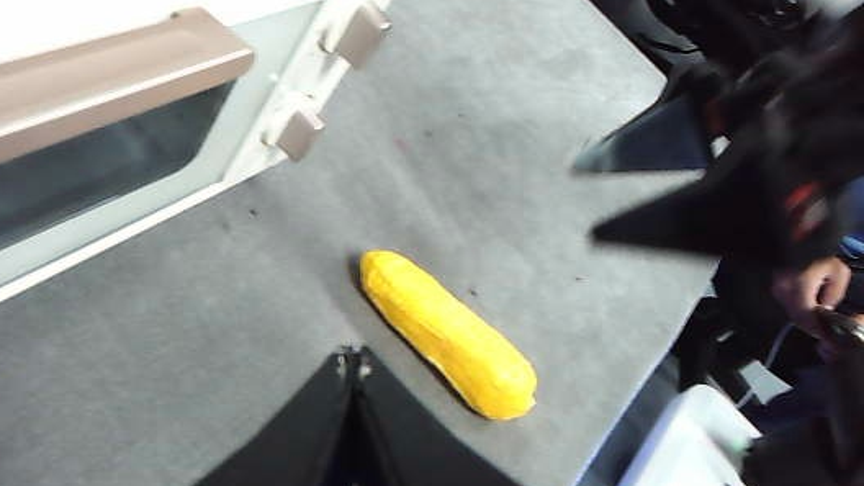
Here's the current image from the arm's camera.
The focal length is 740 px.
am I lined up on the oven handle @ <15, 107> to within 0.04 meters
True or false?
False
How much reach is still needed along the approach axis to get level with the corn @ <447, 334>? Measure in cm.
Measured along the approach axis, the fingertips are short of the corn @ <447, 334> by 28 centimeters.
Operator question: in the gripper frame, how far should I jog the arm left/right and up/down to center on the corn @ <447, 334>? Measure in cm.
To center the corn @ <447, 334> on the tool axis, the gripper moves 6 centimeters right and 15 centimeters down.
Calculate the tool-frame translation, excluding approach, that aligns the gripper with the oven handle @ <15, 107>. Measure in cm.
The alignment correction needed for the oven handle @ <15, 107> in the gripper's own frame is 9 centimeters left and 3 centimeters up.
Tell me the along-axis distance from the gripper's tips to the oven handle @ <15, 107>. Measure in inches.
In the pointing direction, the distance still to close between the jaws and the oven handle @ <15, 107> is 3 inches.
